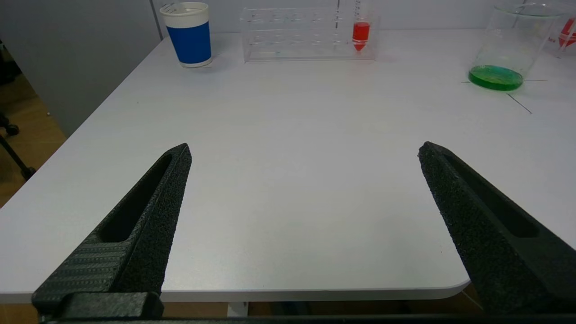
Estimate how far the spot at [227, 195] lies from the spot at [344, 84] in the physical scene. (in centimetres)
Around 27.3 cm, point to point.
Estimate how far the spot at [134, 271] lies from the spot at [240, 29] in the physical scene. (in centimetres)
Around 68.1 cm, point to point.
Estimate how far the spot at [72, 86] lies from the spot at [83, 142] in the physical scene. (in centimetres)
Around 62.4 cm, point to point.
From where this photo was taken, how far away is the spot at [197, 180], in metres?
About 0.304 m.
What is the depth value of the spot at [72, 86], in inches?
Somewhere near 32.6 in.
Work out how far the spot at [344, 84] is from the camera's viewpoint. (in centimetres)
Somewhere near 45.5 cm.
